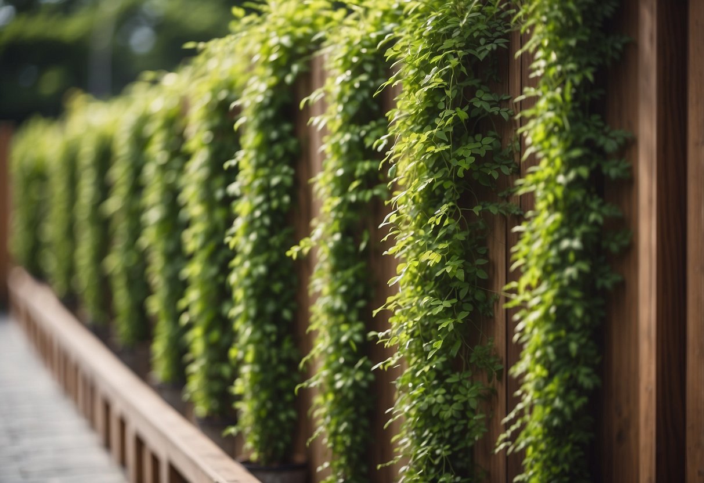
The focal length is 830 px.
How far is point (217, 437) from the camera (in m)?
4.676
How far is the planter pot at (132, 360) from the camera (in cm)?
671.9
